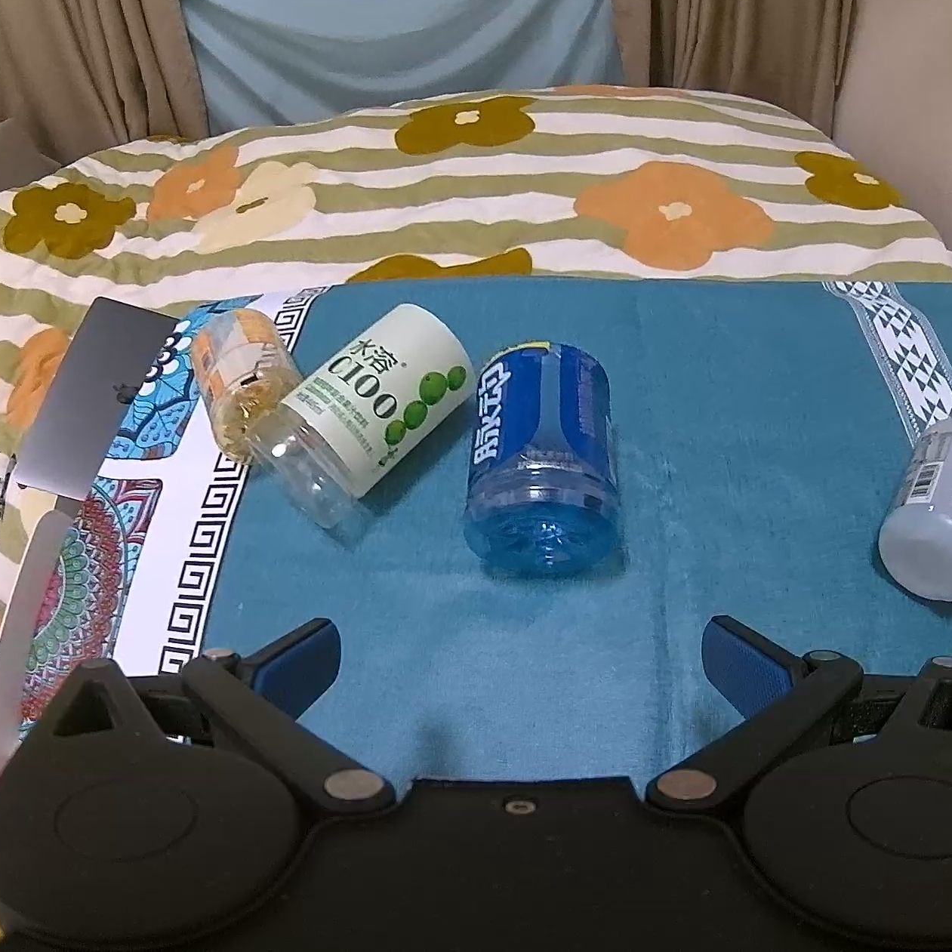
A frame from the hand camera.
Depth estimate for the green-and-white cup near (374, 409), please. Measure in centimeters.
24.5 centimeters
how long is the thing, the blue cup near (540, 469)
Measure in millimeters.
105 millimeters
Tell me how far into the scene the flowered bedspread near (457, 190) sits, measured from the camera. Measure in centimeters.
77.0 centimeters
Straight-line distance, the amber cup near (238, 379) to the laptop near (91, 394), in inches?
17.1 inches
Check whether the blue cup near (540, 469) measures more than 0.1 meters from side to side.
no
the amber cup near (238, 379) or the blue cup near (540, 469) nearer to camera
the blue cup
